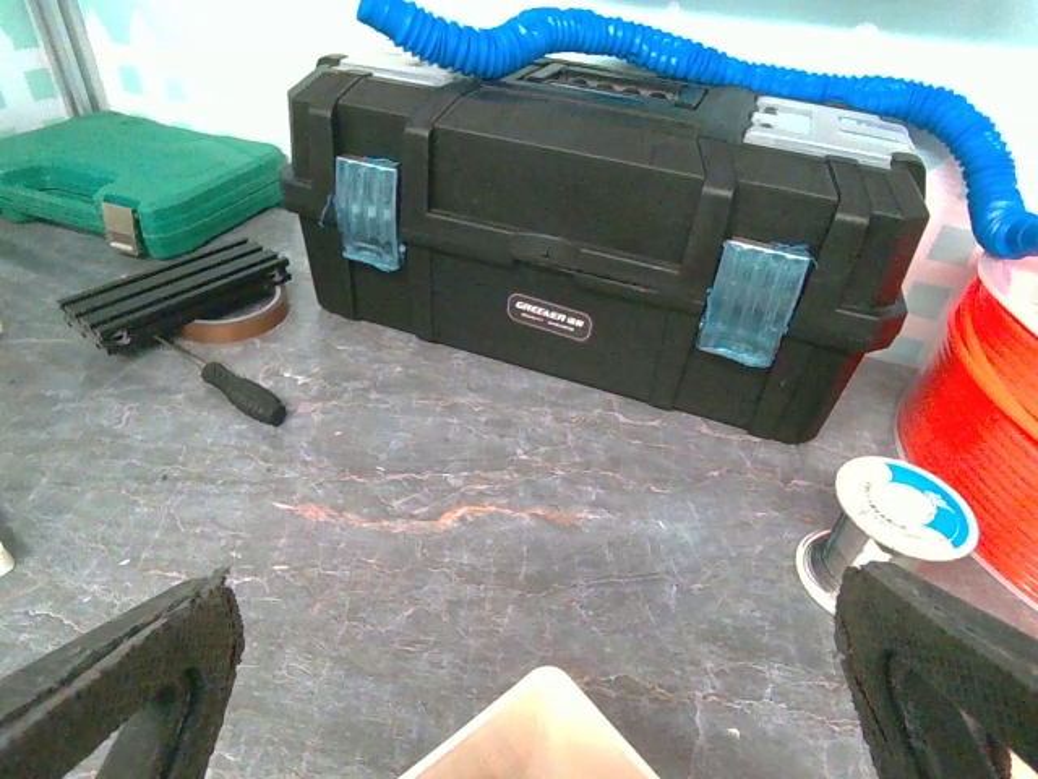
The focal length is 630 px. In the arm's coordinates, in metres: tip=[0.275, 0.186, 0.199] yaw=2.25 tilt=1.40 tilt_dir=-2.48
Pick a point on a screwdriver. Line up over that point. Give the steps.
Screwdriver: pixel (250, 398)
Where the gripper would land: below the picture
Offset right in the picture ~ -0.160 m
Offset up in the picture ~ 0.257 m
Picture right, in the arm's axes = (cos(yaw), sin(yaw)) = (cos(2.25), sin(2.25)) = (-0.628, 0.778)
Picture up, in the arm's axes = (-sin(yaw), cos(yaw)) = (-0.778, -0.628)
Move = offset right * picture right + offset up * picture up = -0.160 * (-0.628, 0.778) + 0.257 * (-0.778, -0.628) = (-0.099, -0.286) m
Goal = tip + move = (0.275, 0.186) + (-0.099, -0.286) = (0.176, -0.100) m
Length of the move = sqrt((-0.099)**2 + (-0.286)**2) = 0.303 m
Lined up before moving (within 0.02 m)? 0.303 >= 0.02, so no
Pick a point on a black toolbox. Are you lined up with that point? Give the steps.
Black toolbox: pixel (578, 223)
Where the gripper would land: below the picture
Offset right in the picture ~ 0.037 m
Offset up in the picture ~ 0.303 m
Picture right, in the arm's axes = (cos(yaw), sin(yaw)) = (cos(2.25), sin(2.25)) = (-0.628, 0.778)
Picture up, in the arm's axes = (-sin(yaw), cos(yaw)) = (-0.778, -0.628)
Move = offset right * picture right + offset up * picture up = 0.037 * (-0.628, 0.778) + 0.303 * (-0.778, -0.628) = (-0.259, -0.161) m
Goal = tip + move = (0.275, 0.186) + (-0.259, -0.161) = (0.016, 0.025) m
Length of the move = sqrt((-0.259)**2 + (-0.161)**2) = 0.305 m
Lined up (within 0.02 m)? 0.305 >= 0.02, so no
